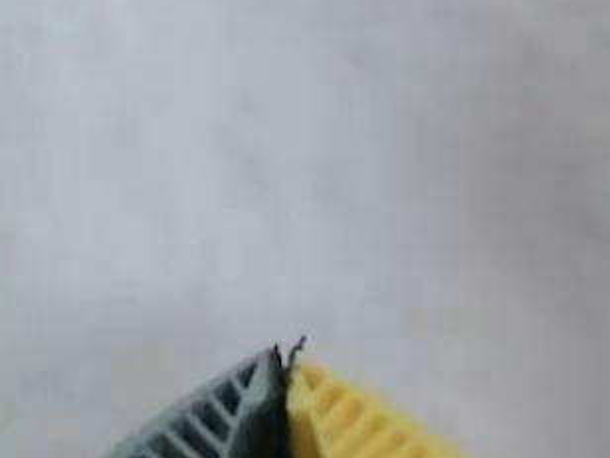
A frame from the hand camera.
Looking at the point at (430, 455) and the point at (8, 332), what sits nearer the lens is the point at (430, 455).
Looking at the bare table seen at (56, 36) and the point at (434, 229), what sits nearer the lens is the point at (434, 229).
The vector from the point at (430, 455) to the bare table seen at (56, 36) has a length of 16.0 cm.
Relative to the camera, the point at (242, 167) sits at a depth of 20.2 cm.
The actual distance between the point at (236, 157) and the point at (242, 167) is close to 0.3 cm.
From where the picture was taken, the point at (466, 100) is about 19.9 cm away.
